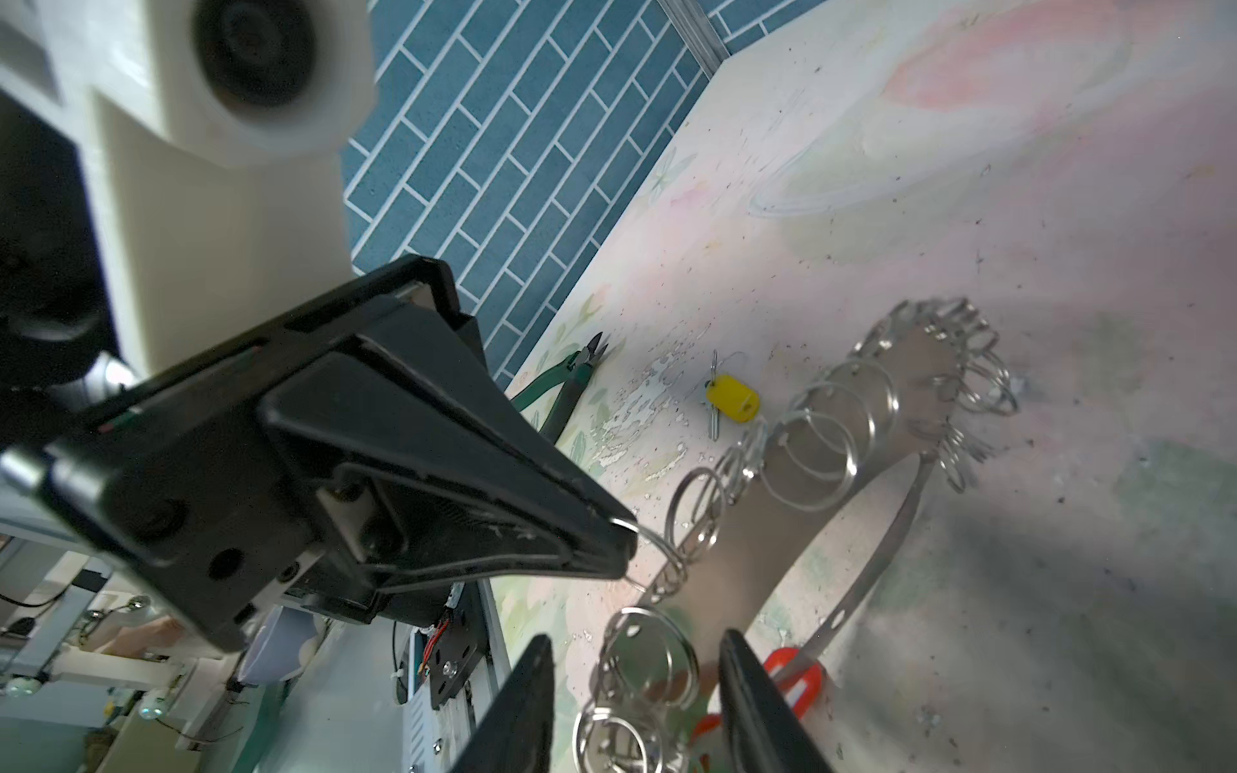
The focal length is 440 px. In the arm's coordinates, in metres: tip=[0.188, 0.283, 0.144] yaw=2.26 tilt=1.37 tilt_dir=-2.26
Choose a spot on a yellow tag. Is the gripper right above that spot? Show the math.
Yellow tag: pixel (732, 395)
Spot straight below the gripper: (874, 753)
Gap right in the image ~ -0.013 m
Gap up in the image ~ 0.184 m
Image right, in the arm's axes = (cos(yaw), sin(yaw)) = (cos(2.26), sin(2.26)) = (-0.636, 0.772)
Image up, in the arm's axes = (-sin(yaw), cos(yaw)) = (-0.772, -0.636)
Move = gap right * image right + gap up * image up = -0.013 * (-0.636, 0.772) + 0.184 * (-0.772, -0.636) = (-0.134, -0.127) m
New position = tip + move = (0.188, 0.283) + (-0.134, -0.127) = (0.054, 0.156) m
Length of the move = sqrt((-0.134)**2 + (-0.127)**2) = 0.185 m
Lined up (within 0.02 m)? 0.185 >= 0.02, so no
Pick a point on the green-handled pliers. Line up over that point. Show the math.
Green-handled pliers: pixel (573, 372)
Spot straight below the gripper: (874, 753)
Gap right in the image ~ -0.174 m
Gap up in the image ~ 0.333 m
Image right, in the arm's axes = (cos(yaw), sin(yaw)) = (cos(2.26), sin(2.26)) = (-0.636, 0.772)
Image up, in the arm's axes = (-sin(yaw), cos(yaw)) = (-0.772, -0.636)
Move = gap right * image right + gap up * image up = -0.174 * (-0.636, 0.772) + 0.333 * (-0.772, -0.636) = (-0.146, -0.346) m
New position = tip + move = (0.188, 0.283) + (-0.146, -0.346) = (0.042, -0.063) m
Length of the move = sqrt((-0.146)**2 + (-0.346)**2) = 0.376 m
Lined up before the move (within 0.02 m)? 0.376 >= 0.02, so no
